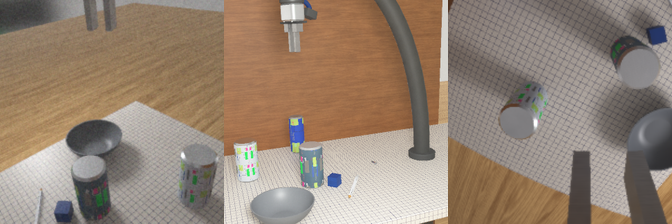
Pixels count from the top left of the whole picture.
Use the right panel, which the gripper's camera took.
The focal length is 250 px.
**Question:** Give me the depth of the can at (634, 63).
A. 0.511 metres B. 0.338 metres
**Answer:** B.

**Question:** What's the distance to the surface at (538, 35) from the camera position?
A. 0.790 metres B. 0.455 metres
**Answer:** B.

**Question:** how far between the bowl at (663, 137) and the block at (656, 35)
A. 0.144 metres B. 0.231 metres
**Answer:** B.

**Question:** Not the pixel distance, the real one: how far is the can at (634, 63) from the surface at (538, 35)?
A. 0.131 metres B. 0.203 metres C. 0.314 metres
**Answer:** B.

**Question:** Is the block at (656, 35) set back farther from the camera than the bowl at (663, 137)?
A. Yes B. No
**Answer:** B.

